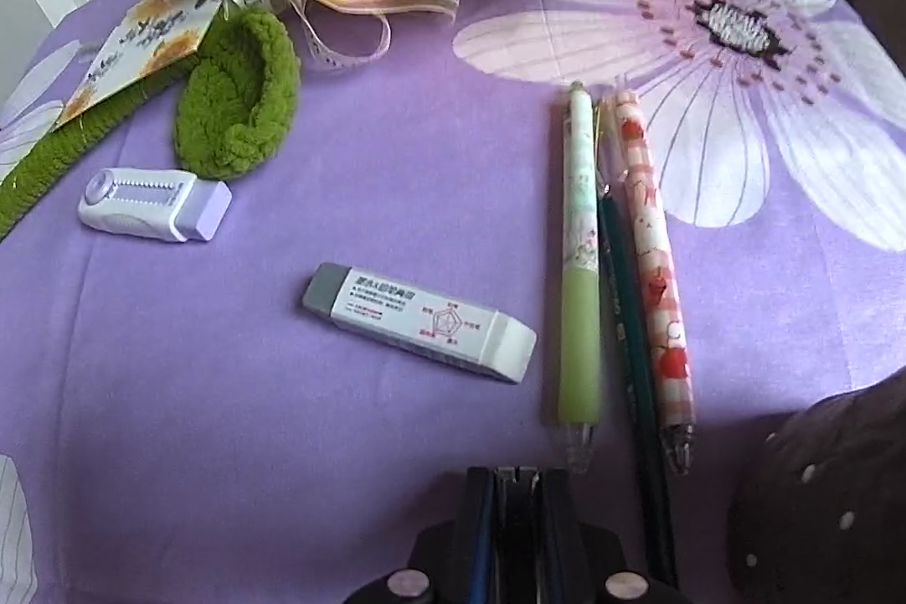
Query: Would pushing the green pen at (x=578, y=262) toward the correction tape send it rightward in this image?
A. no
B. yes
Result: A.
Query: If this picture were projected onto a screen, which side would the pen holder at (x=898, y=539) be on for the audience in front: right or left?
A. left
B. right
Result: B.
Query: Turn the picture a quarter turn counterclockwise: would the green pen at (x=578, y=262) be below or above the correction tape?
A. below
B. above
Result: B.
Query: Suppose you stand behind the camera facing the same way. Which shoulder, right or left, is the pen holder at (x=898, y=539) closer to?
A. left
B. right
Result: B.
Query: In a horizontally mirrored copy of this shot, the red-patterned pen at (x=656, y=262) sits on which side of the eraser, left or right?
A. left
B. right
Result: A.
